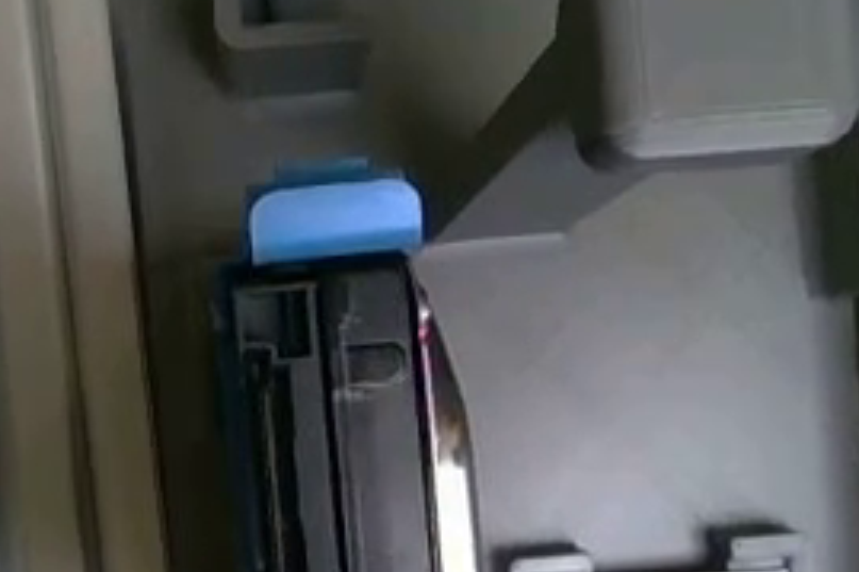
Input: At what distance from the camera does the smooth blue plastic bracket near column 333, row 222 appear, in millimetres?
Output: 115 millimetres.
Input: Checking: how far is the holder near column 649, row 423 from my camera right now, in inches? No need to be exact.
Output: 11 inches.
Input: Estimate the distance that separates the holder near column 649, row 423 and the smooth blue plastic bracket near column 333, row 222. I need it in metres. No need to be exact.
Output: 0.18 metres.
